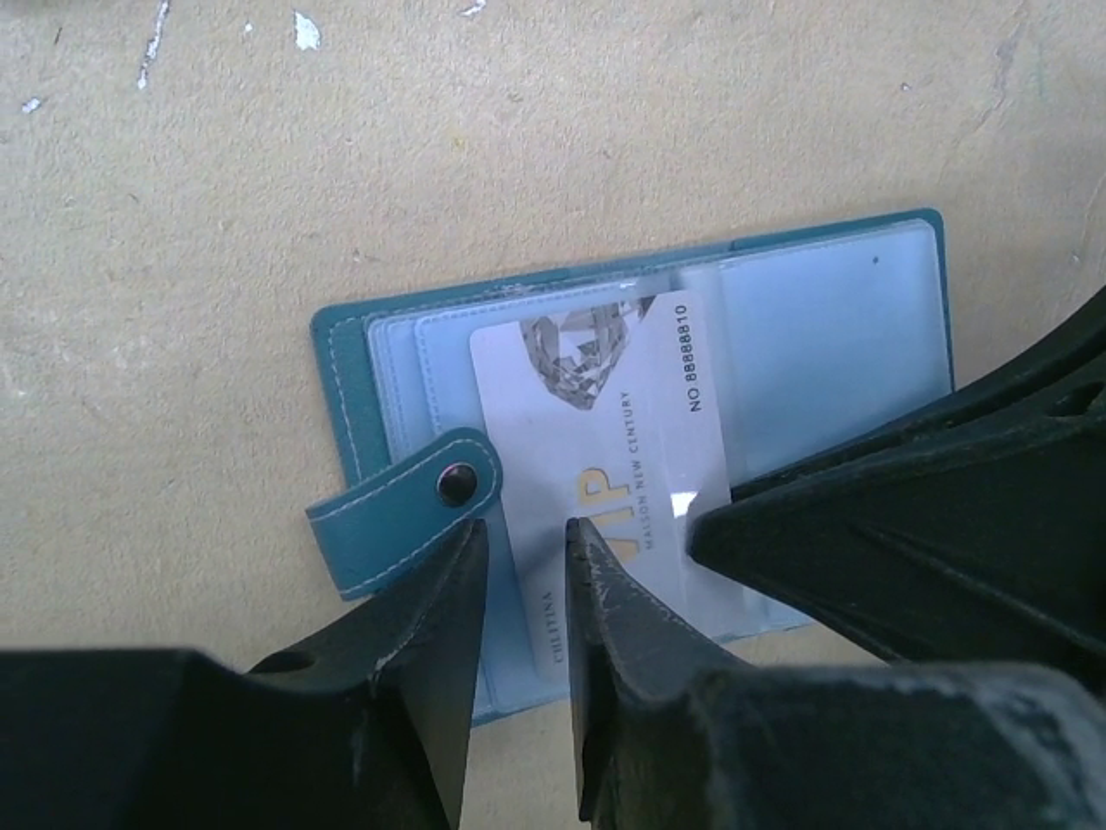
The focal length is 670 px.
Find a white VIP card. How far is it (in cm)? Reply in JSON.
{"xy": [597, 396], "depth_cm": 15.1}
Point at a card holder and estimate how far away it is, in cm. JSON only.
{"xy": [826, 319], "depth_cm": 16.6}
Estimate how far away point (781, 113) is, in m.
0.17
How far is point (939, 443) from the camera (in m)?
0.13
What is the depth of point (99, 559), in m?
0.14
